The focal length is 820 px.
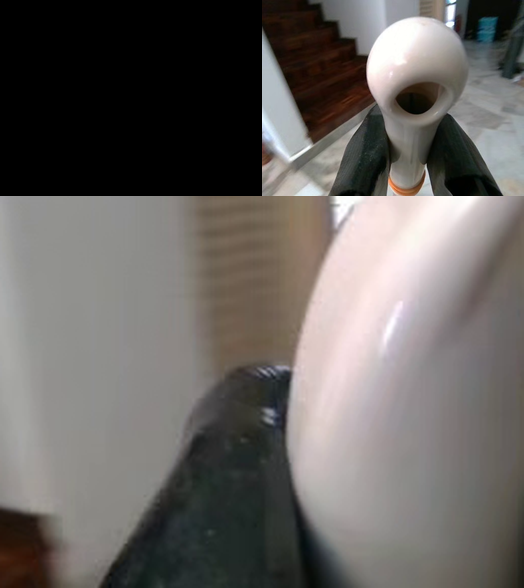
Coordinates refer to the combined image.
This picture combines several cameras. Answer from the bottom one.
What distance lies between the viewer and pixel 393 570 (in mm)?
64

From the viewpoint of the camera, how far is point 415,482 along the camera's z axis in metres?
0.061

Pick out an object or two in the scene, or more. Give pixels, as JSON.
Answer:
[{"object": "curved cream dustpan handle", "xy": [432, 358]}]

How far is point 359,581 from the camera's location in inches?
2.57

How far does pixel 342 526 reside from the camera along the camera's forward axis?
0.064 meters

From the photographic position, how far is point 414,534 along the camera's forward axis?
0.205 ft

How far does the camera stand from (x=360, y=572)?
0.213ft

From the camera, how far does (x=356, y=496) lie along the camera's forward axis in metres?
0.063
